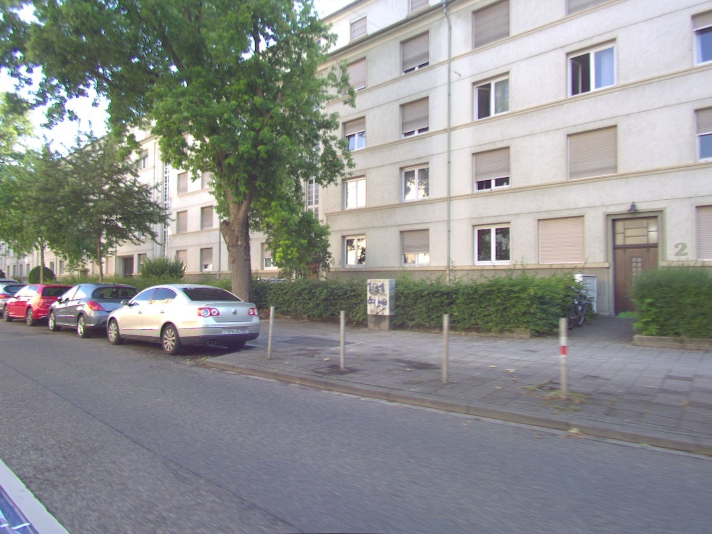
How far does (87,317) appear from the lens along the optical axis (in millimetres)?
11593

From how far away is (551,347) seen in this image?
29.5 ft

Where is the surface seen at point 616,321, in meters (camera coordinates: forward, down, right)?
(13.62, 1.60, 7.78)

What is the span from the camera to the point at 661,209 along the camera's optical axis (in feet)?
49.1

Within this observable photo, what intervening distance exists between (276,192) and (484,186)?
9455mm

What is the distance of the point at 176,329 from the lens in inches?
344

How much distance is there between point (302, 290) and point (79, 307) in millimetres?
6493

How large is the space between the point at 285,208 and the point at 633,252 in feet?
39.5

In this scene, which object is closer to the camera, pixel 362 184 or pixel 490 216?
pixel 490 216

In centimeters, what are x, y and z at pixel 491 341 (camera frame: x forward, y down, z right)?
(996, 161, 299)

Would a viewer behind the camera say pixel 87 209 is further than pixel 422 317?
Yes

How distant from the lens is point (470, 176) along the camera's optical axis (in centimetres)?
1910

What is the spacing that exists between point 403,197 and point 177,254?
21340 mm

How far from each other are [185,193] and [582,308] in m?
30.3

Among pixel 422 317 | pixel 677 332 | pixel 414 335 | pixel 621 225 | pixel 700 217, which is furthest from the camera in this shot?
pixel 621 225

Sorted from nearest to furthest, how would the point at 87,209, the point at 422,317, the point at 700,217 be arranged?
1. the point at 422,317
2. the point at 700,217
3. the point at 87,209

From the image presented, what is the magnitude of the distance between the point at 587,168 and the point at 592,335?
8.30 m

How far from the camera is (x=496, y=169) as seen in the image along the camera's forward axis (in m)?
18.6

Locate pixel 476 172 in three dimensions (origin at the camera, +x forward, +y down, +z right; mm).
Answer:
(19125, -3887, 5103)

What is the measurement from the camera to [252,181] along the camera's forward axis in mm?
14521

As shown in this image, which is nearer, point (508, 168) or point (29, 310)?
point (29, 310)

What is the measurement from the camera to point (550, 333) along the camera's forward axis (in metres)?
11.0

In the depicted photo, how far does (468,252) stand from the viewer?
753 inches
